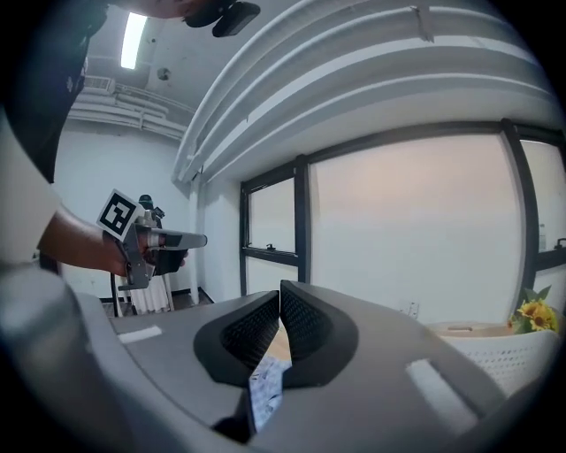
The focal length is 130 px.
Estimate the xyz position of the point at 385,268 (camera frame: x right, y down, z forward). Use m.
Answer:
(0.647, 0.276, 0.696)

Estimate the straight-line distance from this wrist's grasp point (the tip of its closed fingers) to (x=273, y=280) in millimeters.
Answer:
1324

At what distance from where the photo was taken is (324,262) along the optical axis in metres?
0.99

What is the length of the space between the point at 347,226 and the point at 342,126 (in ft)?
2.17

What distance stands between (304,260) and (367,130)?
3.359ft

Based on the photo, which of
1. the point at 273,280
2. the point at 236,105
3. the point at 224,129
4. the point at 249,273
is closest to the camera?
the point at 236,105

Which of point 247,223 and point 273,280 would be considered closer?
point 273,280

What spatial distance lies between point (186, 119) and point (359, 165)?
7.855 ft

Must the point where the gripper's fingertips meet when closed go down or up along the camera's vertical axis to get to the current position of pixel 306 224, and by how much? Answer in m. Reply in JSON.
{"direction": "up", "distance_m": 0.057}

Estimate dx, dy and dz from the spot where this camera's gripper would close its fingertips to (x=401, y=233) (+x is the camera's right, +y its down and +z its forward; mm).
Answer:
(723, -3, 541)

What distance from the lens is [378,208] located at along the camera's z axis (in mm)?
747

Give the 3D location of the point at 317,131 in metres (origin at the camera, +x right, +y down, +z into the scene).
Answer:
(0.225, -0.604, 0.745)

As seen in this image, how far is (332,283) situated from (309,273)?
19.4 cm

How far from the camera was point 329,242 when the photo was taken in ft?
3.19

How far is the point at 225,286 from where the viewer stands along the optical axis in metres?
1.47

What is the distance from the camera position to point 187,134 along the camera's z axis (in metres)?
0.91

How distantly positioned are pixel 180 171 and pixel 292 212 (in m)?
1.69

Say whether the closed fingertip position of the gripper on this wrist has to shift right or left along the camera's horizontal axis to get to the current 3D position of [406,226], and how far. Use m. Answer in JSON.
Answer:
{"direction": "right", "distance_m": 0.748}

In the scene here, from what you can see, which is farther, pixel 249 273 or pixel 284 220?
pixel 249 273

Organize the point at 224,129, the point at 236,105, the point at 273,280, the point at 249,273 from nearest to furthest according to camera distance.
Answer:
the point at 236,105 → the point at 224,129 → the point at 273,280 → the point at 249,273

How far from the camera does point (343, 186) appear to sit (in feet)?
2.98

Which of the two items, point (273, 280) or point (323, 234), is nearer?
point (323, 234)

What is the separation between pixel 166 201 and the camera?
1.74m

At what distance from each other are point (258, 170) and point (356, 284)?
135.5 cm

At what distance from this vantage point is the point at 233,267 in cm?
158.0

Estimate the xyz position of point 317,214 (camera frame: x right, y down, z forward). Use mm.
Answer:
(286, -82, 1048)

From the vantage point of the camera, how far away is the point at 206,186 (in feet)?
6.49
